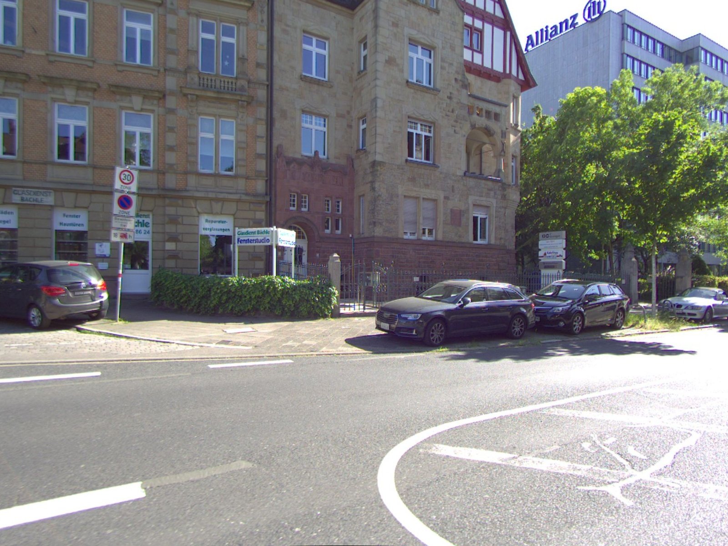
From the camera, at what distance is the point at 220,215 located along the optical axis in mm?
18673

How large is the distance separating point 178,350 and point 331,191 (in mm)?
13536

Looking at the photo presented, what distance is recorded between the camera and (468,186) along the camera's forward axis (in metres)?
23.1

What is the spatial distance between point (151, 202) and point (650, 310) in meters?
19.6

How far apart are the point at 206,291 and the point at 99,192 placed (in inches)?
286

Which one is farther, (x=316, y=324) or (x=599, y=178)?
(x=599, y=178)

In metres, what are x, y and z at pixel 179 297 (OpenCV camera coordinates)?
(-5.96, 0.77, 14.16)

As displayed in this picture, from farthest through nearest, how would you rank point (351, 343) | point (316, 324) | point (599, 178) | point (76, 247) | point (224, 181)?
1. point (76, 247)
2. point (224, 181)
3. point (599, 178)
4. point (316, 324)
5. point (351, 343)

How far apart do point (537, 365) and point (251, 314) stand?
7.99 m

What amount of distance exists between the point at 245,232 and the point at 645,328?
13.5 metres

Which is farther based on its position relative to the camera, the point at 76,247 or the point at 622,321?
the point at 76,247

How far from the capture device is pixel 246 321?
37.9ft

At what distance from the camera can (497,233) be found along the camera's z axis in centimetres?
2431

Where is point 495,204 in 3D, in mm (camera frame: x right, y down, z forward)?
(6979, -3482, 24223)

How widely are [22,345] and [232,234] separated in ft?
36.0

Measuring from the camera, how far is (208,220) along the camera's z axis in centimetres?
1849

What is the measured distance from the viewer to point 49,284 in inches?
417

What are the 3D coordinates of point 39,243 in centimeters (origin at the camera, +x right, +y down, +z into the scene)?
(-1214, -105, 1627)

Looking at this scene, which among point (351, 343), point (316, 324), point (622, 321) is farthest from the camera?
point (622, 321)

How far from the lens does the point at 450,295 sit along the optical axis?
36.3 feet

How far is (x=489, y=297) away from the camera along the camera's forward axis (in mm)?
11704

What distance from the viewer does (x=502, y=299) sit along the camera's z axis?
38.9 feet
